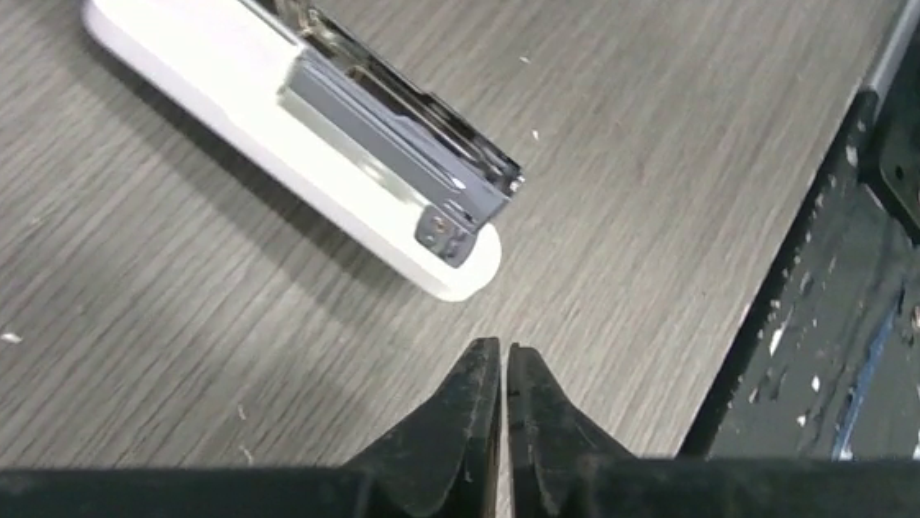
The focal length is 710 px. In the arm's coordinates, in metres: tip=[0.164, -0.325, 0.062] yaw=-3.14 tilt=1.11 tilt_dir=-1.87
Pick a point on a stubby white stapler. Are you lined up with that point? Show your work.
Stubby white stapler: pixel (202, 13)
Spot straight below the gripper: (407, 362)
Gap right in the image ≈ -0.060 m
Gap up in the image ≈ 0.070 m
Image right, in the arm's axes = (cos(yaw), sin(yaw)) = (cos(-3.14), sin(-3.14)) = (-1.000, -0.002)
Image up, in the arm's axes = (-sin(yaw), cos(yaw)) = (0.002, -1.000)
Move = gap right × image right + gap up × image up = -0.060 × (-1.000, -0.002) + 0.070 × (0.002, -1.000) = (0.060, -0.070) m
Goal = tip + move = (0.164, -0.325) + (0.060, -0.070) = (0.224, -0.395) m
Length of the move = √(0.060² + (-0.070)²) = 0.092 m
Lined up (within 0.02 m)? 0.092 ≥ 0.02, so no
